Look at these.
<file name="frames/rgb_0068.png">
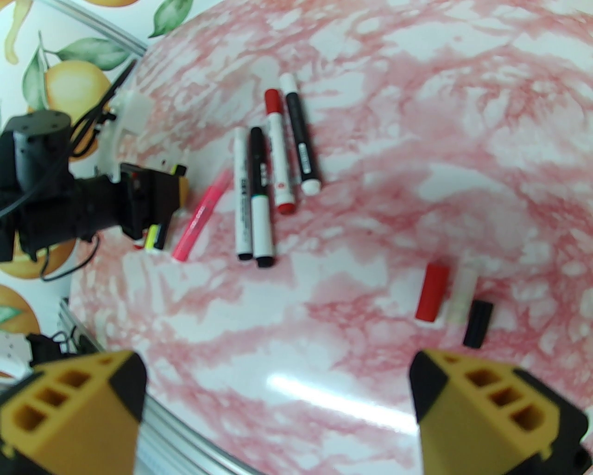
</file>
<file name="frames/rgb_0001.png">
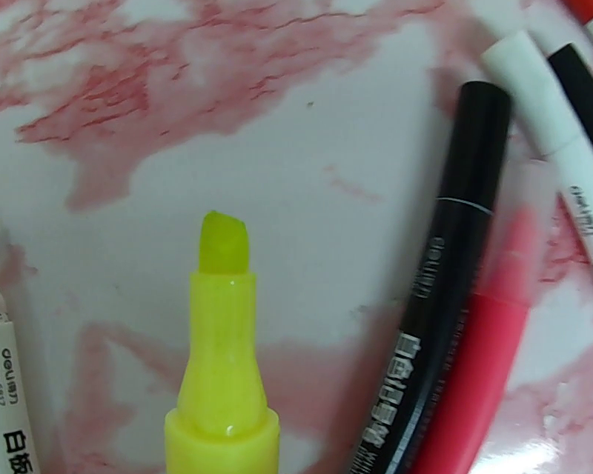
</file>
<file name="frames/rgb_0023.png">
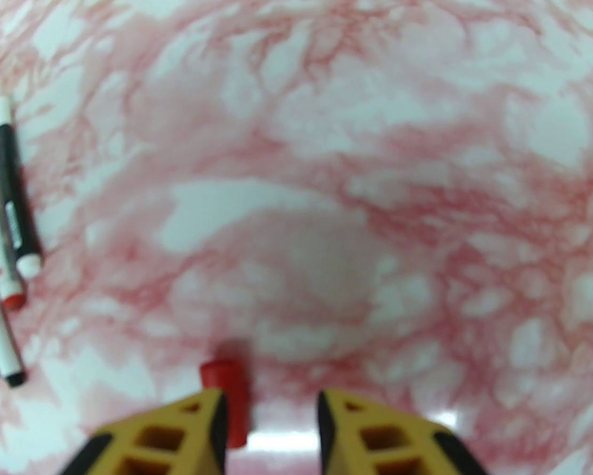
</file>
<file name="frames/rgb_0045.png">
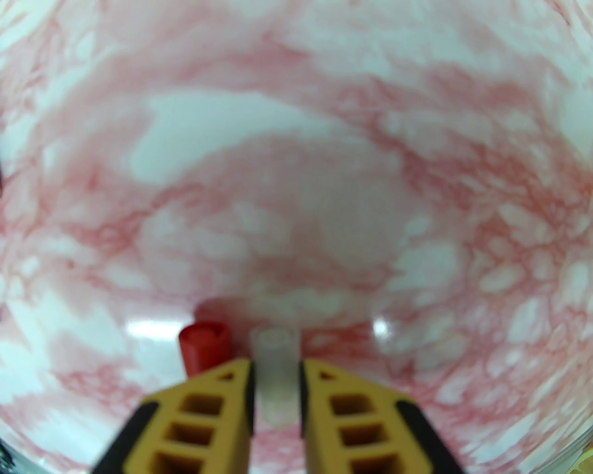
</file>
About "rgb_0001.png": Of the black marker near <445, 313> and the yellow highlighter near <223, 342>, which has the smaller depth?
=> the yellow highlighter
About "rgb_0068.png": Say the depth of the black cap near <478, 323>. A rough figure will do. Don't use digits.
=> one hundred fifty-four millimetres
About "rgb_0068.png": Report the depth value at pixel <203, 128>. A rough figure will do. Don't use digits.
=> three hundred eighty-eight millimetres
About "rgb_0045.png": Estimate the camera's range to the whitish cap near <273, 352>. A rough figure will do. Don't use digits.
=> eighty-five millimetres
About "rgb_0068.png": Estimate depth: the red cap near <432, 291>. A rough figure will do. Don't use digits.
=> one hundred seventy-seven millimetres
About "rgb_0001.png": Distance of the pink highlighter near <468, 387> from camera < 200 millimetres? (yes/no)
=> yes
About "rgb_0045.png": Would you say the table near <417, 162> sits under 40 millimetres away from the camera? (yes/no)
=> no
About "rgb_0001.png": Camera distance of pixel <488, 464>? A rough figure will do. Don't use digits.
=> one hundred twenty millimetres
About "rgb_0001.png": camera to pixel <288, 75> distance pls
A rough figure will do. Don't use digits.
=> one hundred twenty-two millimetres
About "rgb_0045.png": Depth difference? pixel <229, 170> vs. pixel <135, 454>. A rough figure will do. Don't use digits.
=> fifty-one millimetres
